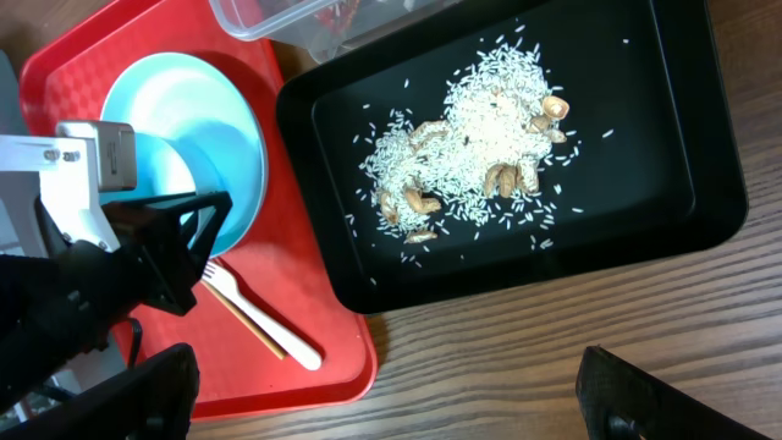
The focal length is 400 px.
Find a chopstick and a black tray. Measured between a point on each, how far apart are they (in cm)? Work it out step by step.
Chopstick: pixel (235, 311), depth: about 38.5 cm
Black tray: pixel (653, 181), depth: about 26.6 cm
Offset across the image: about 34.7 cm
Depth offset = 38.5 - 26.6 = 11.9 cm
Distance = sqrt(offset across the image^2 + depth offset^2) = sqrt(34.7^2 + 11.9^2) = 36.7 cm
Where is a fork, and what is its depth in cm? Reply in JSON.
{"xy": [218, 276], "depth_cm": 38.3}
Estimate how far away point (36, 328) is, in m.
0.207
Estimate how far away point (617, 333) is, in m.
0.294
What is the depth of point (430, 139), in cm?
30.0
